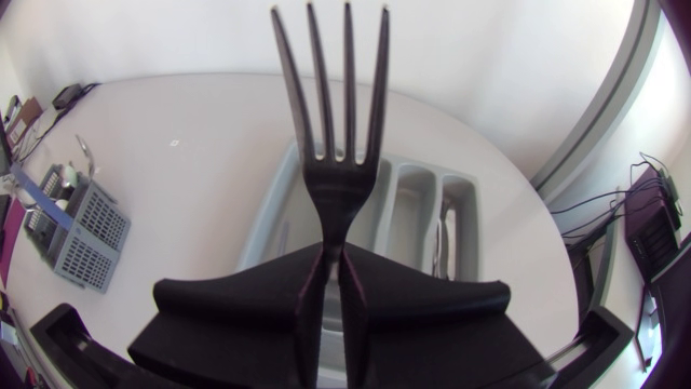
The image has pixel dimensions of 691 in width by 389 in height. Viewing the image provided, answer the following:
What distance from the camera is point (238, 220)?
13.02 inches

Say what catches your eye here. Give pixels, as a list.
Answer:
- fork [329,162]

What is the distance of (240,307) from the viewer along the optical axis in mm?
39

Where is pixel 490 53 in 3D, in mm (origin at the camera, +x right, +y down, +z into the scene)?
(349, -289, 416)

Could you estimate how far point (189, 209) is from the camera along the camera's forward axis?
335 millimetres

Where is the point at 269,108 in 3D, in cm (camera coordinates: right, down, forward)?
(-13.7, -15.2, 48.1)

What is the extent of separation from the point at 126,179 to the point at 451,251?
589 mm

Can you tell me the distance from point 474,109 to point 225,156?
0.593m

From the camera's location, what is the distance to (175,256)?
0.944ft

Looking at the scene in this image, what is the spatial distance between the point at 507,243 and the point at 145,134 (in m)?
0.758

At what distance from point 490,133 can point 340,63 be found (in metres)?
0.457

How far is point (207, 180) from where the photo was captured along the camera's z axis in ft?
1.207

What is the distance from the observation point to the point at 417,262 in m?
0.293

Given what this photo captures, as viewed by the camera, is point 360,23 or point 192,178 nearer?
point 192,178

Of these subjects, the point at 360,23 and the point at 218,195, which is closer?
the point at 218,195

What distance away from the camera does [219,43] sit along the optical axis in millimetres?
512

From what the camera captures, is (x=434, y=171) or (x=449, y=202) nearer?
(x=434, y=171)

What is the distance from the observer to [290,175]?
0.356 metres
